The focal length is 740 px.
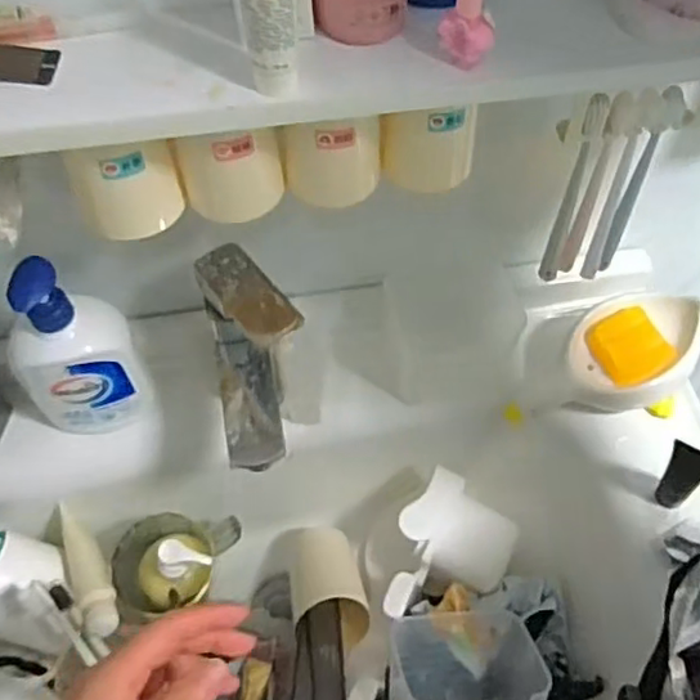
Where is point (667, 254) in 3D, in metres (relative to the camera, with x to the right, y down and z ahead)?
(0.419, -0.127, 0.948)

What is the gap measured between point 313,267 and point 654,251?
1.718 ft

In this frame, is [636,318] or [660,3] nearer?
[660,3]

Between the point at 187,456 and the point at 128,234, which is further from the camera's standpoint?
the point at 187,456

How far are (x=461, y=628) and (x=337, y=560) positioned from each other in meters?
0.127

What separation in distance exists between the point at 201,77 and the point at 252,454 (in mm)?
275

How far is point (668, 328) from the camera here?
656 mm

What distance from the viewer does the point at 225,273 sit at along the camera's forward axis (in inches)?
21.65

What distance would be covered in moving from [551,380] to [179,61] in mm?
424

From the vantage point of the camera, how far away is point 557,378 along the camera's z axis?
65.8 cm

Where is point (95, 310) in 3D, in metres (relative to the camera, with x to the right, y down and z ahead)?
(-0.193, -0.031, 0.580)

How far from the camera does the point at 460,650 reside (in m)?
0.630

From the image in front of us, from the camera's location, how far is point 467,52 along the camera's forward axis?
0.382 meters

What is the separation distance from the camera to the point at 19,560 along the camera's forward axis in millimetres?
656

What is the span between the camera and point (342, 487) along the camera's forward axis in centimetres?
76.2

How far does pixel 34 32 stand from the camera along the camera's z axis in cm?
39.9

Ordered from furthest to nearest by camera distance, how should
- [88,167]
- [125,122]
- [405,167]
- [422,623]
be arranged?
[422,623], [405,167], [88,167], [125,122]

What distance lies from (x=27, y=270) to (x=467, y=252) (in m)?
0.375

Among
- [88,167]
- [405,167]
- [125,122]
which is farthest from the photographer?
[405,167]

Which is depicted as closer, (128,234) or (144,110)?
(144,110)

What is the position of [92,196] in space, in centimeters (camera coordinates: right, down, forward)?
(-15.9, -9.6, 46.3)

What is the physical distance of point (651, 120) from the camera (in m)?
0.458

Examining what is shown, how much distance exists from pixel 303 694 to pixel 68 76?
0.462m
